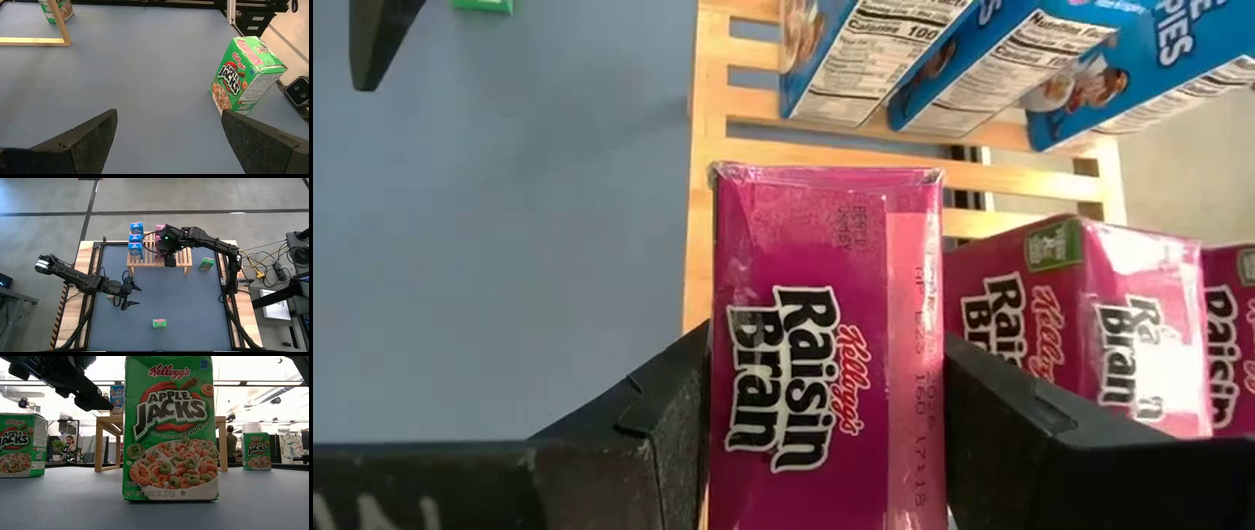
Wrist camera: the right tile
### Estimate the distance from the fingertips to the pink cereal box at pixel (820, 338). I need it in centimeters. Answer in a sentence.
From the end effector fingertips to the pink cereal box at pixel (820, 338) it is 2.8 centimeters.

